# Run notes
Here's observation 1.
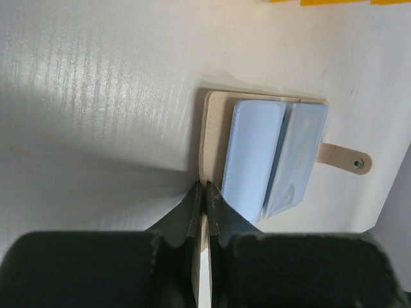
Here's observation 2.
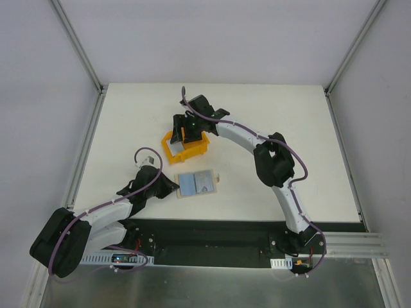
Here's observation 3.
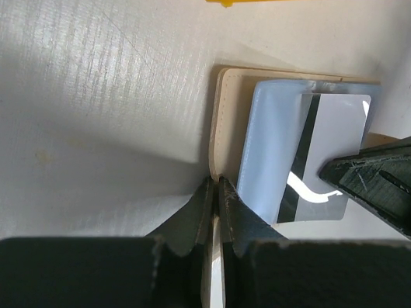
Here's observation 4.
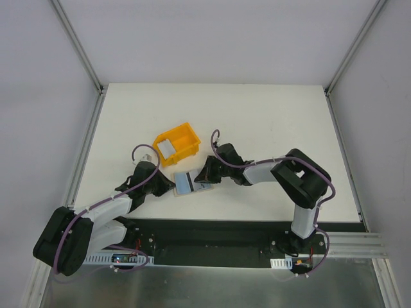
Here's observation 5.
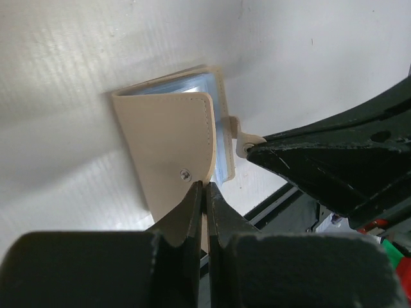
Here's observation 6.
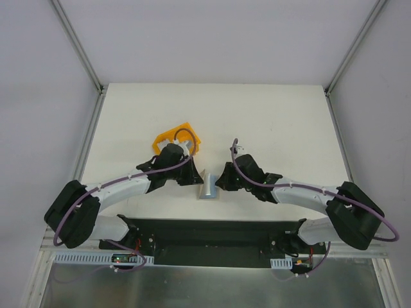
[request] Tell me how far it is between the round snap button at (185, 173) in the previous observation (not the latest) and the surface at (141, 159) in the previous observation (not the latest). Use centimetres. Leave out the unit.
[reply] 3.7
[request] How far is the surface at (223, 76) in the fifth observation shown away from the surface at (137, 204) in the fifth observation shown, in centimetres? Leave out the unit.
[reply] 12.8
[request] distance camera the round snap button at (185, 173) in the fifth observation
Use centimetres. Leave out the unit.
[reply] 15.0
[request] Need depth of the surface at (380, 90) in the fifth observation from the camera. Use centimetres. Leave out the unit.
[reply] 45.2
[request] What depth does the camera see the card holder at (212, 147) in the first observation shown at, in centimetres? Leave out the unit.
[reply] 14.6
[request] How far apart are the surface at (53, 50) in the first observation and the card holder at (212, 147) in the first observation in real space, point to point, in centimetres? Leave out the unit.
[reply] 8.8
